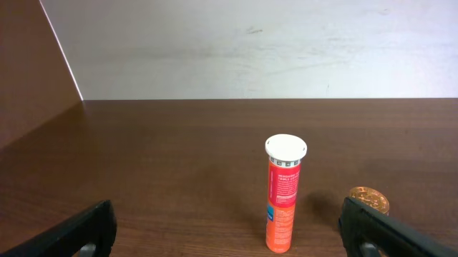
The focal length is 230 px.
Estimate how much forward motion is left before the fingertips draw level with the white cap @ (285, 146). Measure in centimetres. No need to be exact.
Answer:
Around 9 centimetres to go.
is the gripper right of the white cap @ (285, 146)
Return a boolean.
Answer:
false
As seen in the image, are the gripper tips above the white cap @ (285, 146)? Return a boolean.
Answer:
False.
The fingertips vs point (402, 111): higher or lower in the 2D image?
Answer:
In the 2D image, the fingertips appear lower than point (402, 111).
